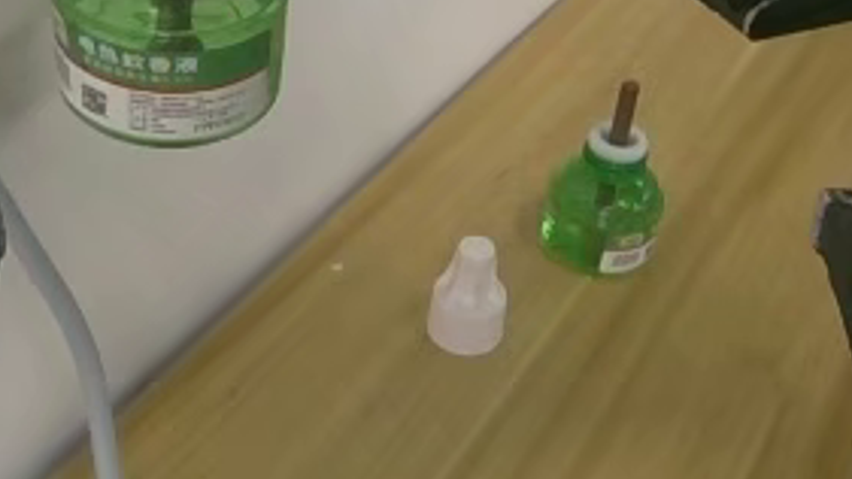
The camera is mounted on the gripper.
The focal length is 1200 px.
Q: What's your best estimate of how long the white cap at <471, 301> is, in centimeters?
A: My estimate is 4.2 cm.
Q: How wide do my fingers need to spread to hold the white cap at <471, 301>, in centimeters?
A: 2.6 cm or so.
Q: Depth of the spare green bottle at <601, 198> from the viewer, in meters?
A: The camera is 0.437 m from the spare green bottle at <601, 198>.
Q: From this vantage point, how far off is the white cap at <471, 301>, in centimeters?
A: About 40.7 cm.
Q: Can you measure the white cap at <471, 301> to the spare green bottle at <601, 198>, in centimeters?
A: Around 6.9 cm, point to point.
